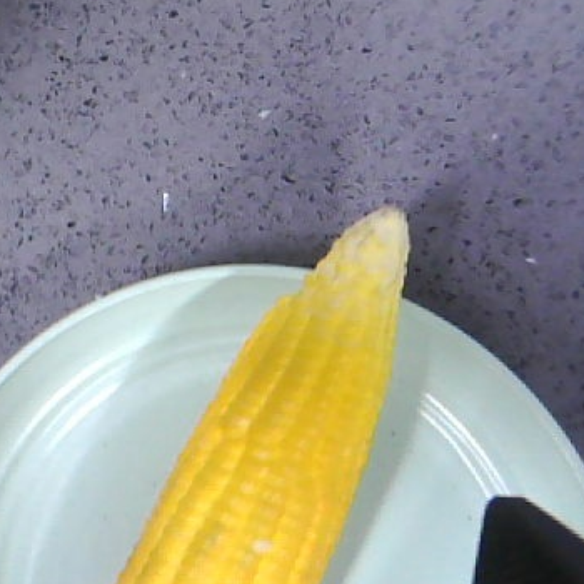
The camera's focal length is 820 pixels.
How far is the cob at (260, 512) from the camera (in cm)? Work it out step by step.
True span ≈ 4.3 cm
Opposite edges: (174, 471), (332, 547)
Span in the image = sqrt((332 - 174)^2 + (547 - 471)^2) = 175 px
Distance = focal length * true span / span in the image = 820 * 4.3 / 175 = 20.1 cm
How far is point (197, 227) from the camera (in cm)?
26.3
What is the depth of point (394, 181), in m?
0.26
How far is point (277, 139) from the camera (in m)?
0.26
